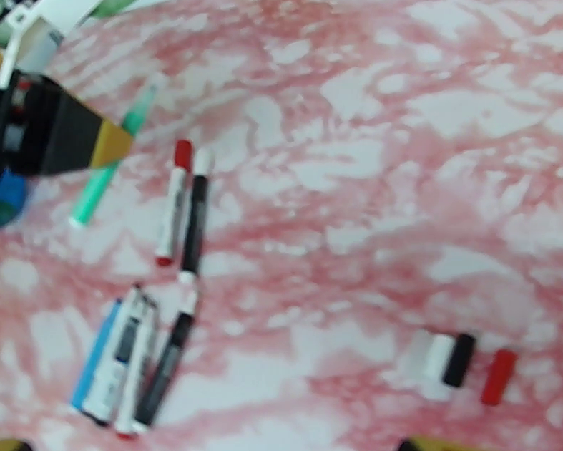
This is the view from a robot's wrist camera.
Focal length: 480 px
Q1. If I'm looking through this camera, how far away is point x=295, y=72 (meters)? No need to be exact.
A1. 0.51

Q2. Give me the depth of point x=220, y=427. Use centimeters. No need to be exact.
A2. 35

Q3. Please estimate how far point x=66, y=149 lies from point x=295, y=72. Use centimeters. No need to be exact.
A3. 30

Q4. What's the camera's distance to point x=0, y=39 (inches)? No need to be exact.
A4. 29

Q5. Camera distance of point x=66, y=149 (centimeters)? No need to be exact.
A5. 29

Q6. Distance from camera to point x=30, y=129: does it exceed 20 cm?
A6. yep

